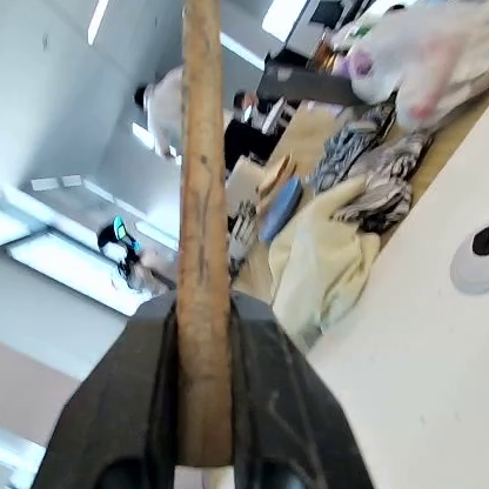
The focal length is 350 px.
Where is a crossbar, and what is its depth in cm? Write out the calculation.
Pixel: (200, 133)
Endpoints: (182, 213), (225, 212)
Apparent span = sqrt((225 - 182)^2 + (213 - 212)^2) = 43 px
Real span ≈ 1.1 cm
Depth = focal length * real span / apparent span = 350 * 1.1 / 43 = 9.0 cm
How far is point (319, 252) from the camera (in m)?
0.414
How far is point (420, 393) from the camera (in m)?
0.255
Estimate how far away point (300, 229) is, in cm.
44.1
